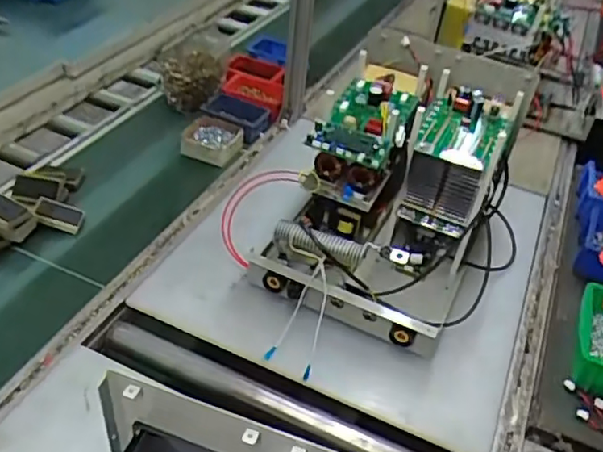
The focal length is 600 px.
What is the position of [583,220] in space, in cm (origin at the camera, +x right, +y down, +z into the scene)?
(56.3, -1.0, 119.4)

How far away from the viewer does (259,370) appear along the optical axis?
0.91 meters

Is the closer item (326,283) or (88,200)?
(326,283)

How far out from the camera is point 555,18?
139.8 centimetres

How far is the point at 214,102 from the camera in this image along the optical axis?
52.77 inches

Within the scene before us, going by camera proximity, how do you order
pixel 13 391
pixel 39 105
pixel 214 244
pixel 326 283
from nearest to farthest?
pixel 39 105, pixel 13 391, pixel 326 283, pixel 214 244

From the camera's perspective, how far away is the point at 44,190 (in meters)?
1.06

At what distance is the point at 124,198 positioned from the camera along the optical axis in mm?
1132

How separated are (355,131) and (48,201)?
1.819 feet

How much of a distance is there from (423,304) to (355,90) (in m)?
0.38

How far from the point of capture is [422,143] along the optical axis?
0.94m

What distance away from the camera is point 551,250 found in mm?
1171

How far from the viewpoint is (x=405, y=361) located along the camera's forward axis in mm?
918

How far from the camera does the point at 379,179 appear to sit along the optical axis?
99.9 centimetres

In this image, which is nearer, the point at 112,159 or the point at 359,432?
the point at 359,432

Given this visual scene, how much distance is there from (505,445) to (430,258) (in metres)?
0.33

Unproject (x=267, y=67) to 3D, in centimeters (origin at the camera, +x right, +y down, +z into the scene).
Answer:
(-8.4, -39.0, 147.1)

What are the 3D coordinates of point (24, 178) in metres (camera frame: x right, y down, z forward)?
(-0.488, -0.083, 1.053)

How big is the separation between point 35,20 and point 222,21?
0.81 metres

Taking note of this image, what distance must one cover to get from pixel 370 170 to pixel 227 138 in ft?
1.42

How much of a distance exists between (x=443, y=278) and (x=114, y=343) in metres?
0.56

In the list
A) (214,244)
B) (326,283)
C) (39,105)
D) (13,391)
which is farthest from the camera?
(214,244)

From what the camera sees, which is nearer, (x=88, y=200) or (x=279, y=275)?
(x=279, y=275)
